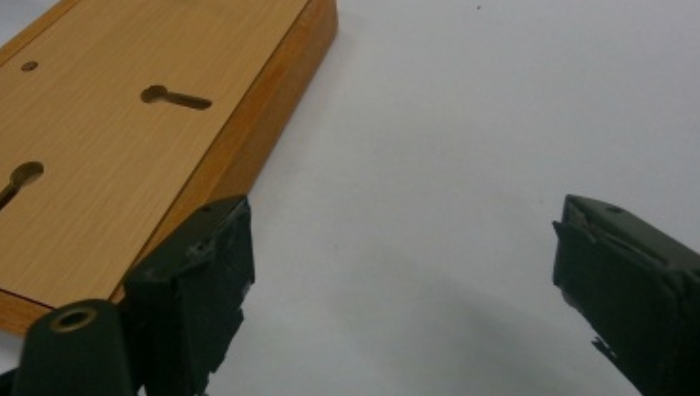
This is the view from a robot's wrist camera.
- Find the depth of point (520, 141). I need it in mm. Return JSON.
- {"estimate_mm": 159}
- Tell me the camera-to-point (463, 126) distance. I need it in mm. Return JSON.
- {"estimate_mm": 165}
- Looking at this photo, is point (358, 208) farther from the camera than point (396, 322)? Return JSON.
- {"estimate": true}
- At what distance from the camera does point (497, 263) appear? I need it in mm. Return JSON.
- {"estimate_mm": 132}
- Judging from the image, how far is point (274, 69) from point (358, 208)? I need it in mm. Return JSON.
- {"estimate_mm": 62}
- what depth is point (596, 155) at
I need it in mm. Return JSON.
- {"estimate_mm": 153}
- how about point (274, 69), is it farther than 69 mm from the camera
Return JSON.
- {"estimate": true}
